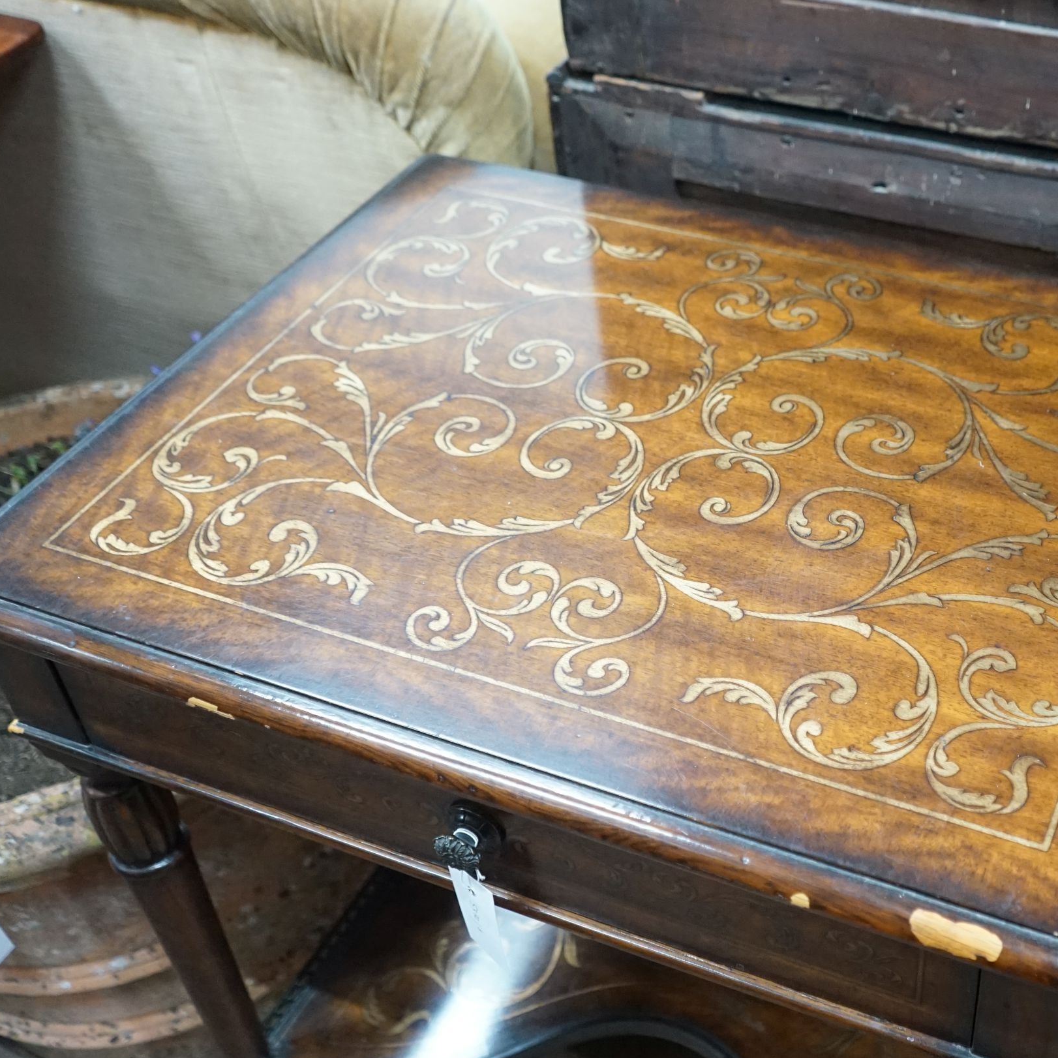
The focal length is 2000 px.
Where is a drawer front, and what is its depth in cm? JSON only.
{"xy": [537, 854], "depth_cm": 102.7}
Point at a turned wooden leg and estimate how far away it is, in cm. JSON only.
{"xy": [194, 944], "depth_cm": 124.9}
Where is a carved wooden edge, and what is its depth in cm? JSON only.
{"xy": [521, 790], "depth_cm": 95.8}
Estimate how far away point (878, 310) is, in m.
1.24
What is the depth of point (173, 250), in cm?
172.8
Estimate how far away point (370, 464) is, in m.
1.12
